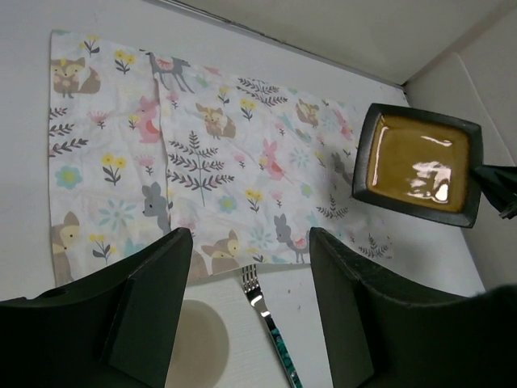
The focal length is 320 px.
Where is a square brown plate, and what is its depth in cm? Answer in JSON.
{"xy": [381, 181], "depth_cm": 48.9}
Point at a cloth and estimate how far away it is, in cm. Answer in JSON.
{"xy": [166, 143], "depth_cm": 42.8}
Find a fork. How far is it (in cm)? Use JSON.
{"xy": [250, 280], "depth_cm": 42.0}
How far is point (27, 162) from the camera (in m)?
0.334
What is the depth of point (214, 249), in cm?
39.9
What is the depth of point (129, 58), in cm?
45.3
